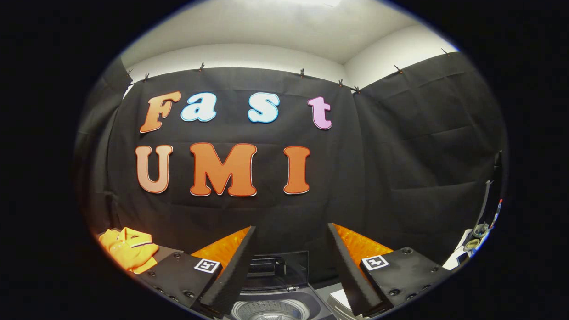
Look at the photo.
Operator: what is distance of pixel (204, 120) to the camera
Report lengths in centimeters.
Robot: Approximately 78.8 cm.
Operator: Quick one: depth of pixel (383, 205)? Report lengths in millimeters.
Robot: Its depth is about 845 mm.
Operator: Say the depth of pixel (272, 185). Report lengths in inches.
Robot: Roughly 31.7 in from the viewpoint.
